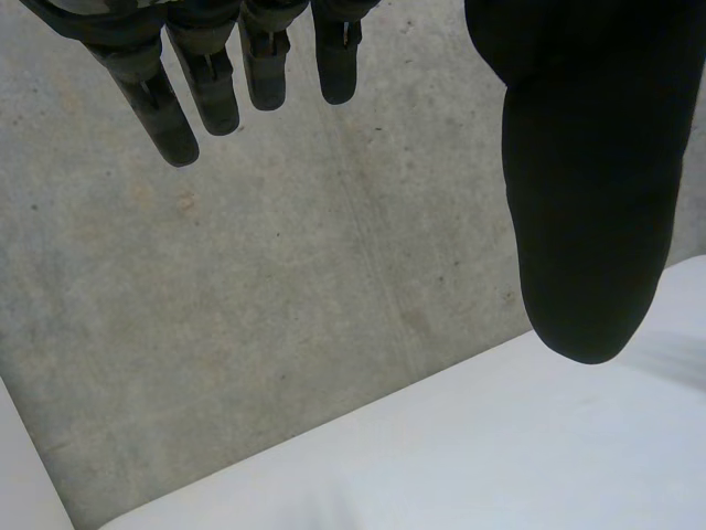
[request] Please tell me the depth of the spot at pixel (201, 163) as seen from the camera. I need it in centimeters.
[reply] about 65.1cm
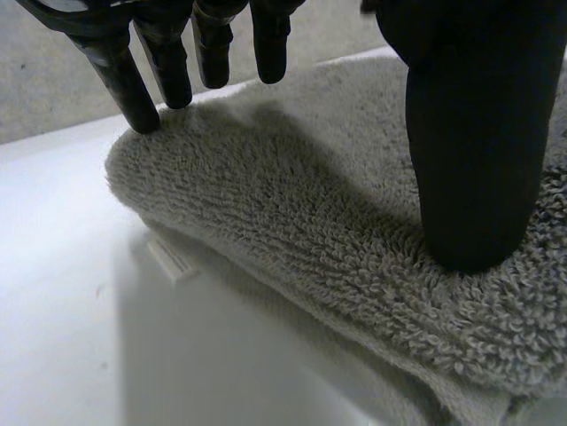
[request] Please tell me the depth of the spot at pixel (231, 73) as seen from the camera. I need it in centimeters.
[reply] about 66.2cm
